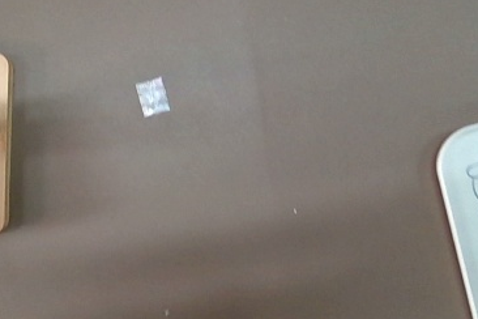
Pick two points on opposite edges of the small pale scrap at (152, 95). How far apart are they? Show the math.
Real span ≈ 2.9 cm
Edge pixels: (148, 81), (157, 113)
Span in pixels = sqrt((157 - 148)^2 + (113 - 81)^2) = 33 px
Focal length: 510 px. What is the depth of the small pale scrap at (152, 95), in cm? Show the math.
Depth = focal length * real span / span in pixels = 510 * 2.9 / 33 = 44.8 cm
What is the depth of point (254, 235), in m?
0.45
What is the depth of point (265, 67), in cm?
44.5
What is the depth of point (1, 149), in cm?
43.7
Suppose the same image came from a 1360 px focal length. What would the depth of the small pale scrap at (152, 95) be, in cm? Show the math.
Depth = focal length * real span / span in pixels = 1360 * 2.9 / 33 = 119.5 cm
